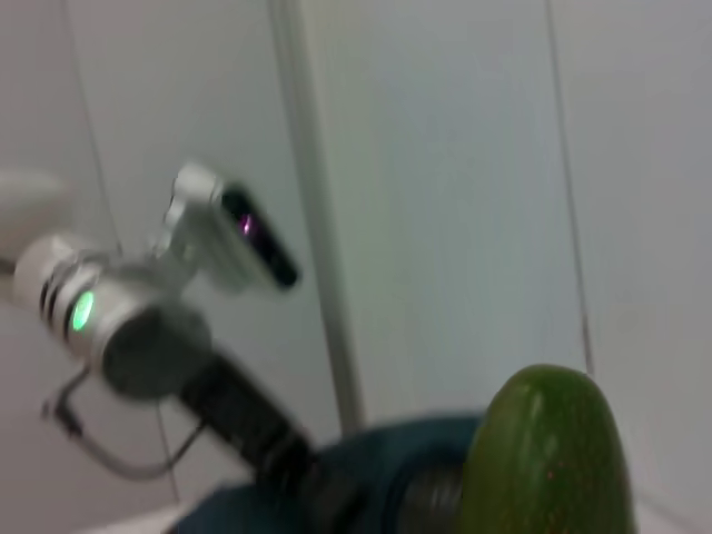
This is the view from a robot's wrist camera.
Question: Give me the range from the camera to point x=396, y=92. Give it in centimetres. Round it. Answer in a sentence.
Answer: Point x=396, y=92 sits 78 cm from the camera.

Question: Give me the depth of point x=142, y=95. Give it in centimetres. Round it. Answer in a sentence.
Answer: The distance from the camera to point x=142, y=95 is 129 cm.

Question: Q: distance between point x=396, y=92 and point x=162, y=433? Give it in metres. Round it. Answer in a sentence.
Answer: The segment joining point x=396, y=92 and point x=162, y=433 has a length of 1.01 m.

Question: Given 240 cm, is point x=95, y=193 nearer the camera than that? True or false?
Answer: true

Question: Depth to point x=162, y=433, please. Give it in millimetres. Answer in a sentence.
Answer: The estimated depth of point x=162, y=433 from the camera is 1472 mm.

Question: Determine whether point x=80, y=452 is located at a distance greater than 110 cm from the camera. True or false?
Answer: true

